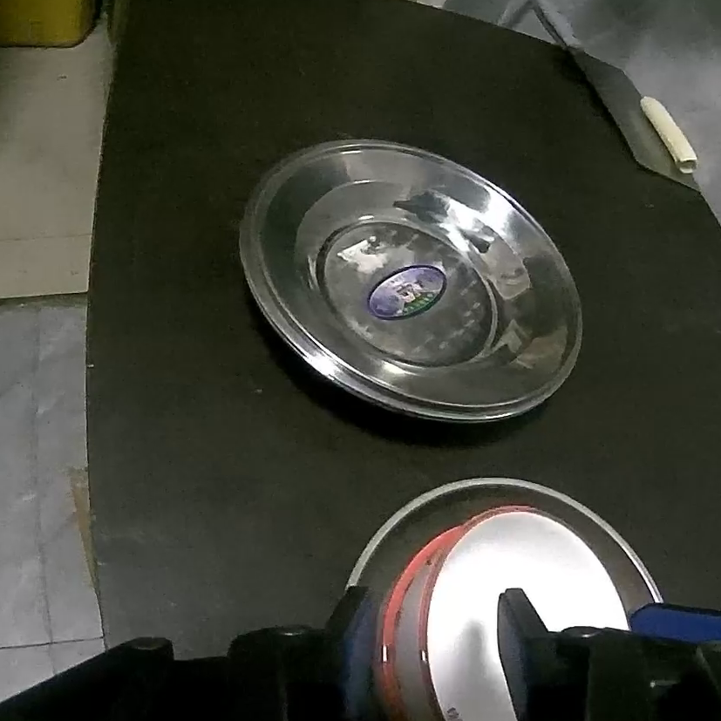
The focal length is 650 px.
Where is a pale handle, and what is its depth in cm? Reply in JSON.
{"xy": [669, 135], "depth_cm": 53.1}
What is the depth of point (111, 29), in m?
1.244
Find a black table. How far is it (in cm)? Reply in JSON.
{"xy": [214, 415], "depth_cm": 25.1}
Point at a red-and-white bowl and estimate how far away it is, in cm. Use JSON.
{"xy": [472, 603], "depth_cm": 18.0}
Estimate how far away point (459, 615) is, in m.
0.177
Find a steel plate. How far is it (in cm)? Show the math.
Pixel: (410, 293)
Opposite edges: (250, 201), (574, 362)
Size in the image = √((574 − 250)² + (362 − 201)²) = 362 px
Physical size ≈ 16.7 cm
Distance from the camera = focal length × physical size / size in the image = 650 × 16.7 / 362 = 30.0 cm
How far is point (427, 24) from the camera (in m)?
0.476
